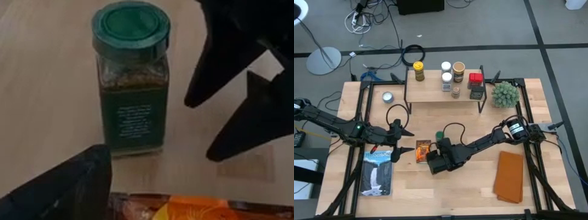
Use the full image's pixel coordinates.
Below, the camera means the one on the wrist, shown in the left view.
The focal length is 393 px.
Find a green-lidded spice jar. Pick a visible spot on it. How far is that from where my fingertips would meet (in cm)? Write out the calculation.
Where the fingertips would meet: pixel (227, 164), depth ≈ 11.0 cm
Green-lidded spice jar: pixel (131, 80), depth ≈ 22.6 cm
Forward = object depth - fingertip depth = 22.6 - 11.0 = 11.6 cm
Right of the fingertips ≈ -4.5 cm
Down from the fingertips ≈ -2.8 cm
Distance = sqrt(forward^2 + right^2 + down^2) = sqrt(11.6^2 + (-4.5)^2 + (-2.8)^2) = 12.8 cm
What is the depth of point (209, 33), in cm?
27.7
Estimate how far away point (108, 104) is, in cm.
23.6
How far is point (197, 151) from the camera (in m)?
0.297
